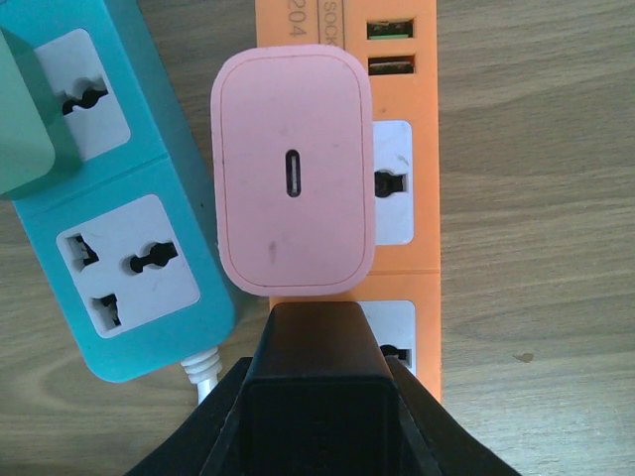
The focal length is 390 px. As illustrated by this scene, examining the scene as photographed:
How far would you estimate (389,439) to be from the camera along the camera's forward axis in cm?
6.7

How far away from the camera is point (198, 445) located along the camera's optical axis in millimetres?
58

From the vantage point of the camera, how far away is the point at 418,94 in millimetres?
103

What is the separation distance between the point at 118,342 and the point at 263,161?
8.2 cm

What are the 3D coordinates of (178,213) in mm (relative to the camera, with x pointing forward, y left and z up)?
(110, 39, 8)

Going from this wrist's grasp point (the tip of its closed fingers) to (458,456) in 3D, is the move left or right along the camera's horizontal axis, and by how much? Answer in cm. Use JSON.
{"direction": "right", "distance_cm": 1.9}

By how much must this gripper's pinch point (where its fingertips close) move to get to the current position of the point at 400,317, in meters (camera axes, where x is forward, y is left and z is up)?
(0.014, -0.023, 0.013)

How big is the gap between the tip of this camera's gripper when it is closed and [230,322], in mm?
32

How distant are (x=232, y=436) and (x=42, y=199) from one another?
0.092m

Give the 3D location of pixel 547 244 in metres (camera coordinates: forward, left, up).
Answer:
(0.137, -0.082, -0.001)

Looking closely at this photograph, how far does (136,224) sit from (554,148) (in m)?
0.139

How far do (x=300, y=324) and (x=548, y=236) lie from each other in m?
0.098

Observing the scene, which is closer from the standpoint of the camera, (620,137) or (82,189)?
(82,189)

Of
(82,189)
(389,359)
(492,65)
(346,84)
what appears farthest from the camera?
(492,65)

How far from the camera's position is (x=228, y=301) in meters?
0.112

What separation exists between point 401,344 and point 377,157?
52 mm

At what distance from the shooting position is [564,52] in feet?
0.430

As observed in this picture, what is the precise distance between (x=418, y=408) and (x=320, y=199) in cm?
4.0

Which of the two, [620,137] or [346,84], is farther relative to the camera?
[620,137]

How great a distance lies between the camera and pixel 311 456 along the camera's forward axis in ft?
0.220

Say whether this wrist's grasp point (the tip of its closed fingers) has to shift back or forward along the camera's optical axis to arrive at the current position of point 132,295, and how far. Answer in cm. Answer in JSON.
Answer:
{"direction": "forward", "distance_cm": 1.8}

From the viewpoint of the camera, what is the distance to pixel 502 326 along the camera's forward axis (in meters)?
0.140

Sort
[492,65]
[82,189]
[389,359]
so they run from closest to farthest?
[389,359] < [82,189] < [492,65]

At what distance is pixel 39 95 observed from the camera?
0.100m

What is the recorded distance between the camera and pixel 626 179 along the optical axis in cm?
13.4

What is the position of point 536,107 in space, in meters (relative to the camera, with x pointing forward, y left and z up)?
(0.133, -0.076, 0.046)

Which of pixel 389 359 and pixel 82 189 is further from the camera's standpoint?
pixel 82 189
